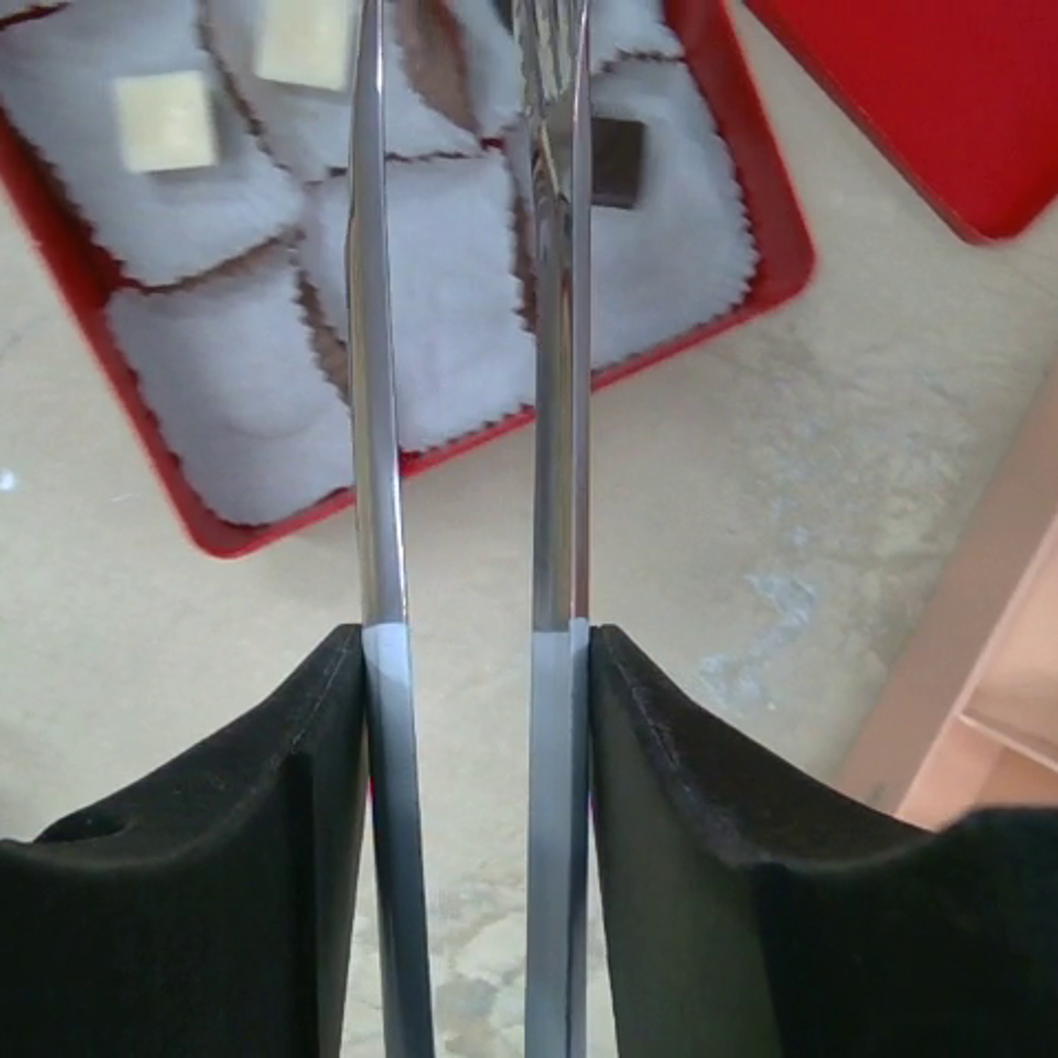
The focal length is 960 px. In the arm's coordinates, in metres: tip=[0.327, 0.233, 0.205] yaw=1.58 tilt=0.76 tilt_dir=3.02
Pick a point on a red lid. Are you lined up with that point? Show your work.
Red lid: pixel (988, 87)
Spot straight below the gripper: (421, 508)
Error right in the picture ≈ 0.196 m
Error up in the picture ≈ 0.144 m
Picture right, in the arm's axes = (cos(yaw), sin(yaw)) = (cos(1.58), sin(1.58)) = (-0.009, 1.000)
Picture up, in the arm's axes = (-sin(yaw), cos(yaw)) = (-1.000, -0.009)
Move = error right × picture right + error up × picture up = 0.196 × (-0.009, 1.000) + 0.144 × (-1.000, -0.009) = (-0.146, 0.195) m
Target = tip + move = (0.327, 0.233) + (-0.146, 0.195) = (0.181, 0.428) m
Length of the move = √((-0.146)² + 0.195²) = 0.244 m
Lined up (within 0.02 m)? 0.244 ≥ 0.02, so no
